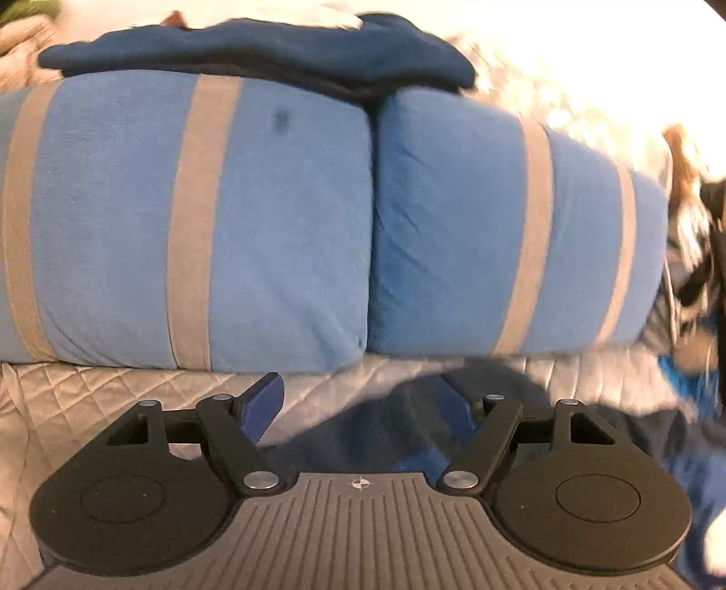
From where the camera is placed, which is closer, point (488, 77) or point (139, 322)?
point (139, 322)

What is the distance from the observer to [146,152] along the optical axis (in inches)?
9.12

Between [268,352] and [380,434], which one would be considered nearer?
[380,434]

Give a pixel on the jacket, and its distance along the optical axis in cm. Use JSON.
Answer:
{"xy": [409, 427], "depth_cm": 26.4}

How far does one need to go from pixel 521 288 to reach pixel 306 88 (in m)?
0.331

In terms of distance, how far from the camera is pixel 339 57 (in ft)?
0.913

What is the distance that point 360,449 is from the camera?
248mm

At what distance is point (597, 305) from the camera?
41.3cm

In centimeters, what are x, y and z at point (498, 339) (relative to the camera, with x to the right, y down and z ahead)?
(16.5, 4.6, 39.0)

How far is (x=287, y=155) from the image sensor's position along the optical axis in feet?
0.955

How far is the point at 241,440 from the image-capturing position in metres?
0.073

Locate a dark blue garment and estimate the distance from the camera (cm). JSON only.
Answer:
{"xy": [254, 50], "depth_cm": 24.9}

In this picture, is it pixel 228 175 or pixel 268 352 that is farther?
pixel 268 352

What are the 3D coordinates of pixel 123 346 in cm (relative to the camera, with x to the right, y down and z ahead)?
(-25.1, 4.7, 28.4)

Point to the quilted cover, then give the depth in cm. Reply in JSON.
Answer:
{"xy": [90, 390], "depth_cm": 26.4}

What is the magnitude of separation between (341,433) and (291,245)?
0.570ft

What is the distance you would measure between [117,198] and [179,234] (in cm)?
7.3

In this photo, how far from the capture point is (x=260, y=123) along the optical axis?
0.273 metres

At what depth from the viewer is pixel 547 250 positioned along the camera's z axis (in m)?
0.367

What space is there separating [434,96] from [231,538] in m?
0.396
